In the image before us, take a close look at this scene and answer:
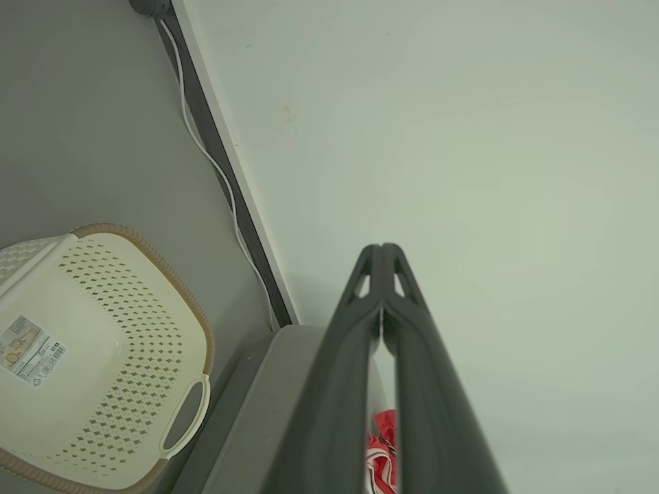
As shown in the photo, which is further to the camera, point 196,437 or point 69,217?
point 196,437

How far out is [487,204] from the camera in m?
0.609

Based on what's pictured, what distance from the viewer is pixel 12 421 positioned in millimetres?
391

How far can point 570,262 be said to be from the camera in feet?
2.072

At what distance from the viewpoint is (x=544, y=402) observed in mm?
936

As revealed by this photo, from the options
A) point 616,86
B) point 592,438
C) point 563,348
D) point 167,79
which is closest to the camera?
point 616,86

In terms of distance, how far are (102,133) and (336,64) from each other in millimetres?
358

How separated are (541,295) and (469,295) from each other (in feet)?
0.510

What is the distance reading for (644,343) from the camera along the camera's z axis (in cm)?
69.5

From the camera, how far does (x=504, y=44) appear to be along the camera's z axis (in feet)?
1.453

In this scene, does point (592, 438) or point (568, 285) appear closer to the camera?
point (568, 285)

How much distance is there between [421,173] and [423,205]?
7.0 cm

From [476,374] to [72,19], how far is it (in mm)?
1130

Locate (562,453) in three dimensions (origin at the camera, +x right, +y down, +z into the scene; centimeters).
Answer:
(78.8, 70.8, 104.3)

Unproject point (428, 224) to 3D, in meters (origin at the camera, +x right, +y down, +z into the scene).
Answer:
(0.203, -0.047, 0.671)

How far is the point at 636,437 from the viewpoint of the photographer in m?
0.905

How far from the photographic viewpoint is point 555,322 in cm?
73.5

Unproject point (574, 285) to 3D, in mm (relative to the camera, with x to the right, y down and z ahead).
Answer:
(527, 84, 663)

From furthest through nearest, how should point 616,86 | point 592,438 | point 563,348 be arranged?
point 592,438 → point 563,348 → point 616,86

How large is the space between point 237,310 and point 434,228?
0.475 m

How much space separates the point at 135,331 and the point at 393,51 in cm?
56.4

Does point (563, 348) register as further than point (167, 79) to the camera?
Yes

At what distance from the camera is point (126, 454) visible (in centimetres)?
41.9
